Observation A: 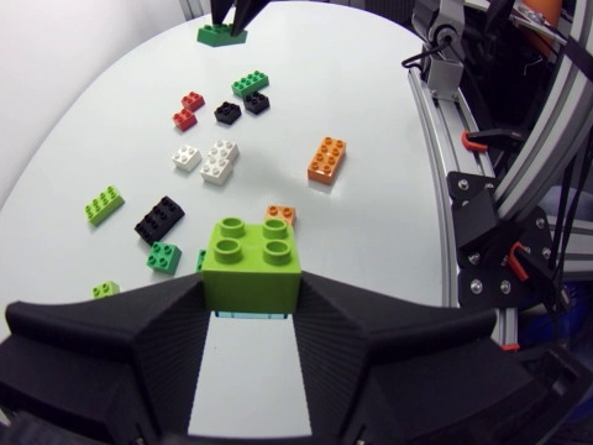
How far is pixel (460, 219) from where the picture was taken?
It's 25.8 cm away.

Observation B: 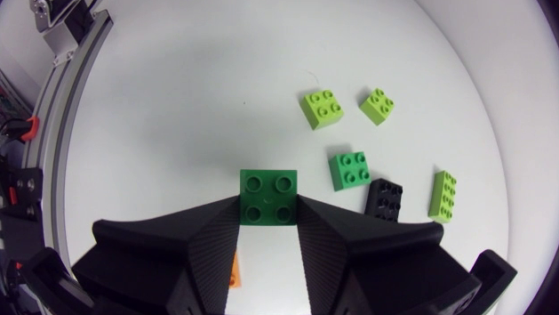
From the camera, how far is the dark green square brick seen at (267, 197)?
That's 10.8 cm.

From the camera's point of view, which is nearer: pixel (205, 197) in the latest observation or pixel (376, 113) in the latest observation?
Pixel (205, 197) in the latest observation is nearer.

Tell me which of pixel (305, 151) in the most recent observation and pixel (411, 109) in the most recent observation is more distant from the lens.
Pixel (411, 109) in the most recent observation is farther.

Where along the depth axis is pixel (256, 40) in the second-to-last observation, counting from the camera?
Maybe 59.0 cm.

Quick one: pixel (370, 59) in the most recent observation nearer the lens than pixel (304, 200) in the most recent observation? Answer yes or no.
No

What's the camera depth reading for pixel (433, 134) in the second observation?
Roughly 23.6 cm.

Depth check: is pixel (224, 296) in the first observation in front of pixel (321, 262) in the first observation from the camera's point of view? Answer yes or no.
Yes

